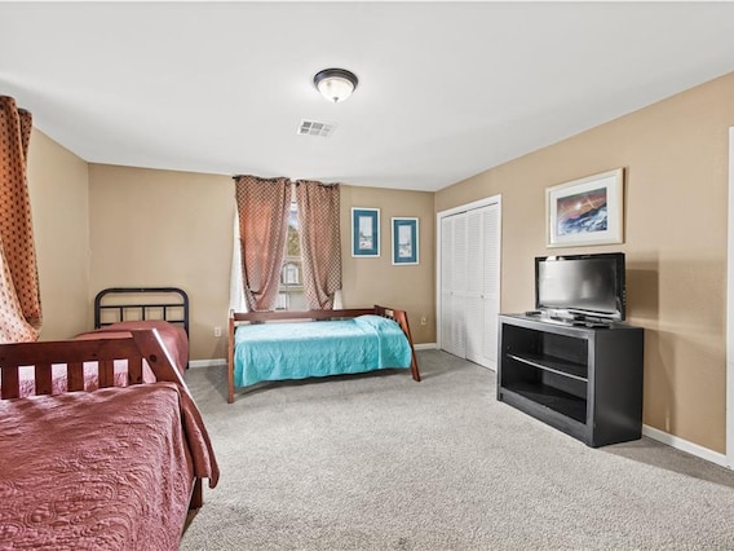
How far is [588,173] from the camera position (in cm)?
299

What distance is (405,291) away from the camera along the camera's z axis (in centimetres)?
514

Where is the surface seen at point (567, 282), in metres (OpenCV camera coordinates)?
(1.55, 0.05, 2.85)

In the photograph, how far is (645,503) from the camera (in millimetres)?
1845

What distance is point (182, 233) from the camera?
4.11m

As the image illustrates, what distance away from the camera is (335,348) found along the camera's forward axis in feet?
11.6

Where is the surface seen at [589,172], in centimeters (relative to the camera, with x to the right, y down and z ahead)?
(179, -83, 297)

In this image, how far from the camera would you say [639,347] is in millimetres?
2542

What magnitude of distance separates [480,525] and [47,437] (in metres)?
1.76

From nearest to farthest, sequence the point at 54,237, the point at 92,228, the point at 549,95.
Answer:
the point at 549,95, the point at 54,237, the point at 92,228

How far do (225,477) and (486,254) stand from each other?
11.1ft

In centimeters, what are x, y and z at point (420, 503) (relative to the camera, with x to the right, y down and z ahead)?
(26, 113, 180)

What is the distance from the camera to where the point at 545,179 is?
133 inches

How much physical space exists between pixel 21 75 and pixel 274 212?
254 cm

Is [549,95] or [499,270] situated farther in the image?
[499,270]

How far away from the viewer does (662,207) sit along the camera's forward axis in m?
2.48

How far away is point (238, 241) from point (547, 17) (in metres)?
3.66

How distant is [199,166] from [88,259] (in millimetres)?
1553

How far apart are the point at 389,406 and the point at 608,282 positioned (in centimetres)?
189

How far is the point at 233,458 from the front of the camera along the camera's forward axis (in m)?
2.19

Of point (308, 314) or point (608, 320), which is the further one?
point (308, 314)

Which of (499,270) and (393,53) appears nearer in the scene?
(393,53)

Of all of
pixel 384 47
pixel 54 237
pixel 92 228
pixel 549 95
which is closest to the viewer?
pixel 384 47
